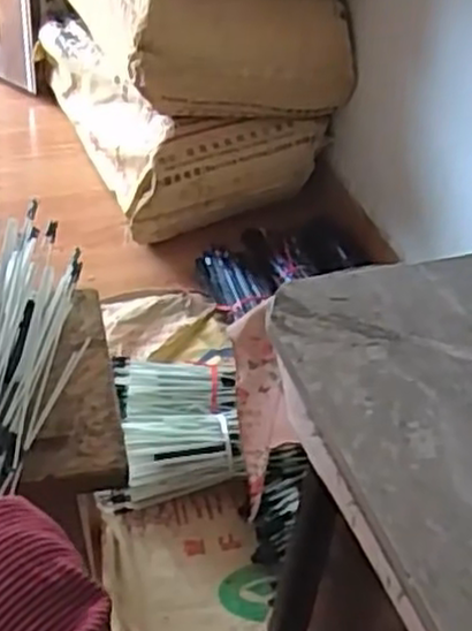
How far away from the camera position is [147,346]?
4.895ft

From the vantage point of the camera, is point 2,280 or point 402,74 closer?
point 2,280

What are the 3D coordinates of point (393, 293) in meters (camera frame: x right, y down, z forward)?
(0.088, -0.013, 0.478)

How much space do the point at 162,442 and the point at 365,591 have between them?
1.221 ft

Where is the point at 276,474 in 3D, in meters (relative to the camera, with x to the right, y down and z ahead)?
(0.058, 0.230, 1.231)

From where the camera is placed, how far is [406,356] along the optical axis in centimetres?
44.7

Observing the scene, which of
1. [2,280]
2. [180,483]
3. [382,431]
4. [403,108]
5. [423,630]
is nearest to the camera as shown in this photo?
[423,630]

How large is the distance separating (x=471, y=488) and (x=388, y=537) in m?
0.049

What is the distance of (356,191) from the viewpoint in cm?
179.1

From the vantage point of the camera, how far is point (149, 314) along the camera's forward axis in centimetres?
153.3

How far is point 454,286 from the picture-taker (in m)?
0.495

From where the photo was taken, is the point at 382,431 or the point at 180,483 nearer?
the point at 382,431

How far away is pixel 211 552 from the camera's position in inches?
47.95

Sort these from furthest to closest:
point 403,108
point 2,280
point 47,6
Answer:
point 47,6 > point 403,108 > point 2,280

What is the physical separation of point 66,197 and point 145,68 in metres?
0.446

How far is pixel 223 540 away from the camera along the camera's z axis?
122.2 cm

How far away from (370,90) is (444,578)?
1415mm

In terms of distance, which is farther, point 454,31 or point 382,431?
point 454,31

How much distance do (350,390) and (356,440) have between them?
31 mm

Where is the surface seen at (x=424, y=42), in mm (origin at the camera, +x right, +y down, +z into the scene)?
(350, -511, 1557)

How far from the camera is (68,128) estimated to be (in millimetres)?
2043

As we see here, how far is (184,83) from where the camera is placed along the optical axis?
147.3 centimetres

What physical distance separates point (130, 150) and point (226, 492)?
751 millimetres
